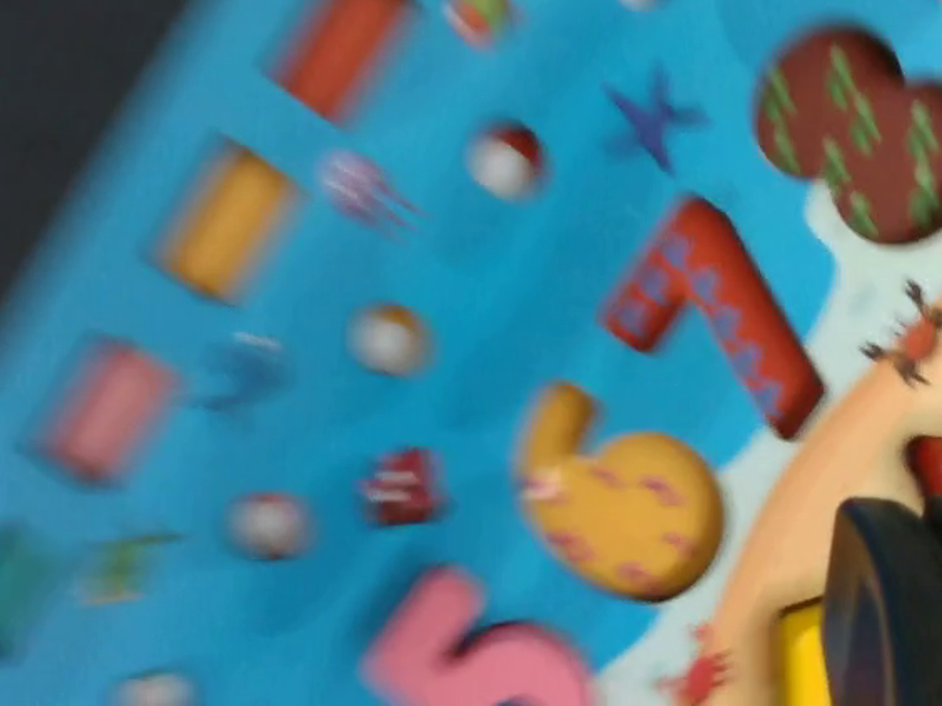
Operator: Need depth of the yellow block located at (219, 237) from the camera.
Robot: 184 mm
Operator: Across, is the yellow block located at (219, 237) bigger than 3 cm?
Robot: No
